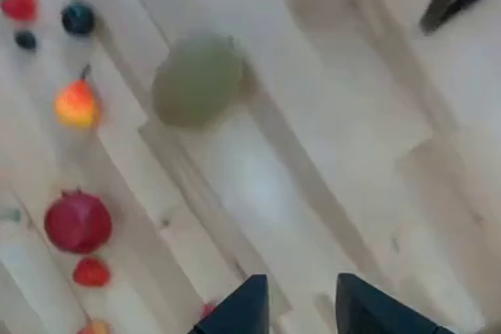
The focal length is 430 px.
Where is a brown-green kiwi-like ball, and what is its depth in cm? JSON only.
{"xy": [198, 79], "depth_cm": 27.3}
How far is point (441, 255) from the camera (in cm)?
30.8
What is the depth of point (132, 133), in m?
0.329
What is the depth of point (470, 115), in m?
0.295
